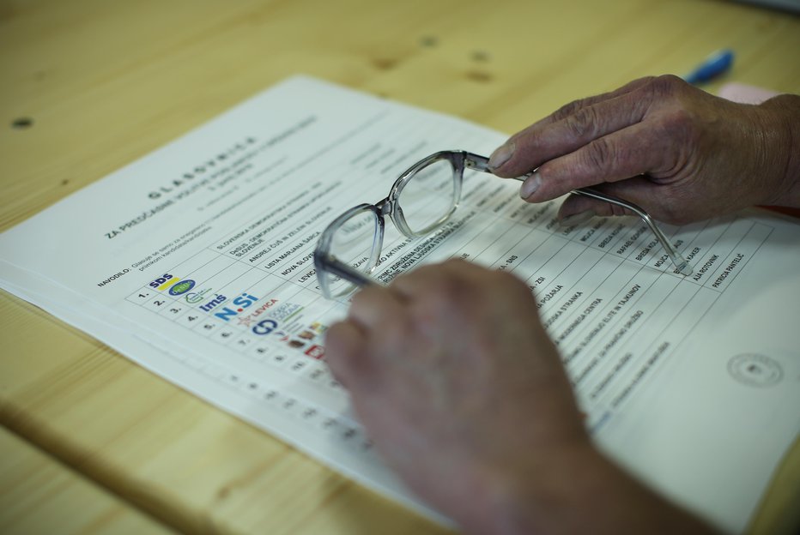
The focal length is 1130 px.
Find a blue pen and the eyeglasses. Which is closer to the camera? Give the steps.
Blue pen: pixel (711, 67), depth ≈ 75.3 cm
Eyeglasses: pixel (417, 220), depth ≈ 64.1 cm
Depths: 64.1 < 75.3
Closer to the camera: eyeglasses
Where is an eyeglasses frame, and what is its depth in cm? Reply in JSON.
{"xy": [404, 230], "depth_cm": 62.2}
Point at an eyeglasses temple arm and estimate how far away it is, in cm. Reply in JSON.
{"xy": [645, 218], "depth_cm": 60.4}
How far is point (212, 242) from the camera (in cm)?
63.1
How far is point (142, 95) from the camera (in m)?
0.788
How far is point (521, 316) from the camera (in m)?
0.510
